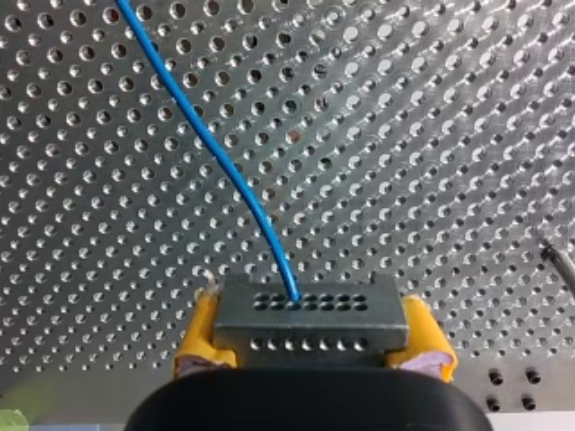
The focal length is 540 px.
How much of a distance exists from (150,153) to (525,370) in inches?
13.27

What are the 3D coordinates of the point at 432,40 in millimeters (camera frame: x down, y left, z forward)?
(-103, -85, 320)

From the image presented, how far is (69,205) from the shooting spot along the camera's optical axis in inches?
15.26

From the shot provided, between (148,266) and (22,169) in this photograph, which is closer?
(22,169)

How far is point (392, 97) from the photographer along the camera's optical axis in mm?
338

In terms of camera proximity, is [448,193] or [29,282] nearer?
[448,193]

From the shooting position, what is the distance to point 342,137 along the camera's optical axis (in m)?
0.351

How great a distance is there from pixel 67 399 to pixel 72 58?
0.298 meters

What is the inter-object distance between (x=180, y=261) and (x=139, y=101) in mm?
120

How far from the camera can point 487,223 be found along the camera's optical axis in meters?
0.375

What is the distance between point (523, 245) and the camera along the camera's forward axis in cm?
37.9

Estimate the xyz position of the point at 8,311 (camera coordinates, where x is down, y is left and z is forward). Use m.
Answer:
(0.076, 0.221, 0.436)

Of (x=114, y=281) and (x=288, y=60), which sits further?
(x=114, y=281)

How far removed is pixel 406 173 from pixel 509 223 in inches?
3.25

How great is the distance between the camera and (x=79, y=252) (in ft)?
1.329

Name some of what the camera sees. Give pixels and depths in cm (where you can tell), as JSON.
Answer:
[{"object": "tabletop", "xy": [460, 135], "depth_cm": 34.6}, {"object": "cable", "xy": [205, 133]}, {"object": "connector", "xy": [308, 311]}]

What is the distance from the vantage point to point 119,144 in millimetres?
363

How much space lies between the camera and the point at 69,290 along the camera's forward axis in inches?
16.62
